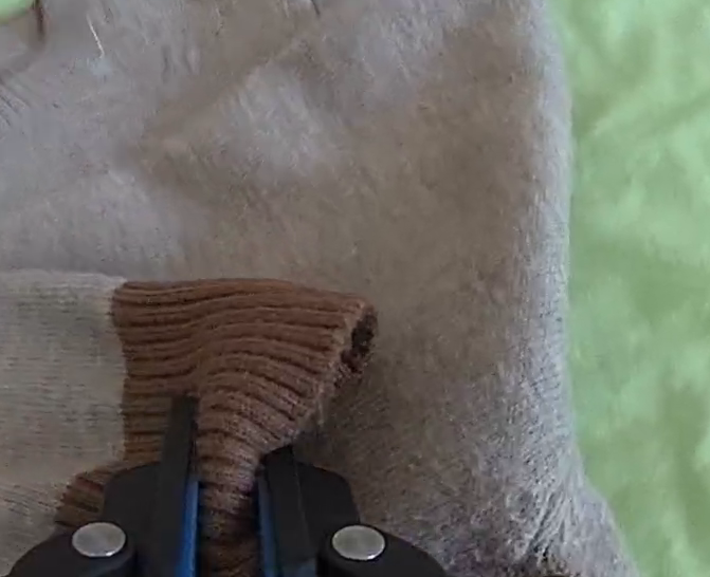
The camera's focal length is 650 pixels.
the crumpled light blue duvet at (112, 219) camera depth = no crumpled light blue duvet in view
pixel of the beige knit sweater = (291, 122)
